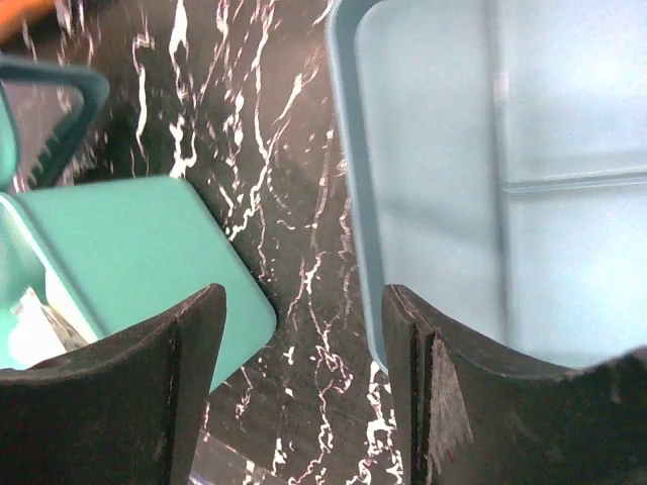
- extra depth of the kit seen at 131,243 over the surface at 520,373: 168 millimetres
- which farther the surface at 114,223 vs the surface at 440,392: The surface at 114,223
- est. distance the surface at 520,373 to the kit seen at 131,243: 221 millimetres
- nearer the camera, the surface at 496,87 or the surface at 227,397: The surface at 496,87
